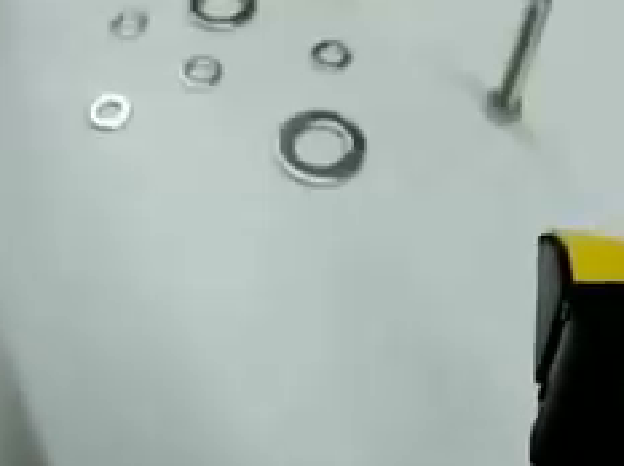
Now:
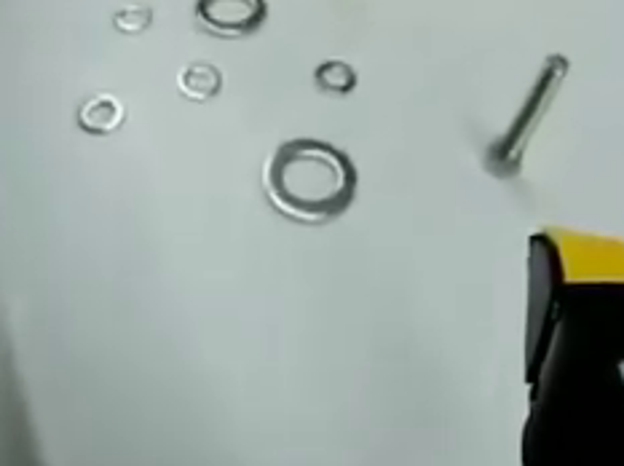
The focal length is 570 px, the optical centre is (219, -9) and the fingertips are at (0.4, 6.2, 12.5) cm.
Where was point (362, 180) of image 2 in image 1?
[369, 145]
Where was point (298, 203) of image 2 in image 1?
[310, 169]
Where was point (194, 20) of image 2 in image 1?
[188, 19]
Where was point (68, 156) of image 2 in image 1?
[76, 155]
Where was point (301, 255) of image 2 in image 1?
[315, 219]
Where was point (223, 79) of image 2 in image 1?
[223, 68]
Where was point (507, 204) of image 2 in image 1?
[512, 150]
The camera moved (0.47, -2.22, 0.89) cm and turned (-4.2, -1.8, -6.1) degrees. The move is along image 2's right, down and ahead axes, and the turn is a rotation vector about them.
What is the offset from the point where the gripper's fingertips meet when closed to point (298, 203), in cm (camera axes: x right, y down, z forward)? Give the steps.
Same point in image 1: (310, 169)
Lens distortion: significant, but it mostly cancels in the depth
With the camera's turn undone = (310, 169) rotated by (4.2, 1.8, 6.1) degrees = (309, 134)
Disparity in y = 134 − 203 = -69 px
Pixels from centre = 134 − (-9) = 143 px
Depth = (focal length × move down − pixels from centre × move ahead) ÷ disparity = (570 × (-2.22) − 143 × 0.89) ÷ (-69) = (-1265.4 − 127.27) ÷ (-69) = -1392.67 ÷ (-69) = 20.2 cm
Right of the camera ≈ 3.0 cm
Down from the camera ≈ 8.0 cm
Offset = (right, down, depth) − fingertips = (3.0, 8.0, 20.2) − (0.4, 6.2, 12.5) = (2.6, 1.8, 7.7) cm
Would closing now pinch that exact spot? no
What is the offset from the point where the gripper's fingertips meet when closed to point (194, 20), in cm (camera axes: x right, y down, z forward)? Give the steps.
Same point in image 1: (188, 19)
Lens distortion: small
With the camera's turn undone = (188, 19) rotated by (4.2, 1.8, 6.1) degrees = (205, -25)
Disparity in y = -25 − 20 = -45 px
Pixels from centre = -25 − (-9) = -16 px
Depth = (focal length × move down − pixels from centre × move ahead) ÷ disparity = (570 × (-2.22) − (-16) × 0.89) ÷ (-45) = (-1265.4 − (-14.24)) ÷ (-45) = -1251.16 ÷ (-45) = 27.8 cm
Right of the camera = (x − centre x) × depth ÷ focal length = (194 − 219) × 27.8 ÷ 570 = -1.2 cm
Down from the camera = (y − centre y) × depth ÷ focal length = (20 − (-9)) × 27.8 ÷ 570 = 1.4 cm
Offset = (right, down, depth) − fingertips = (-1.2, 1.4, 27.8) − (0.4, 6.2, 12.5) = (-1.6, -4.8, 15.3) cm
Would closing now pinch that exact spot? no
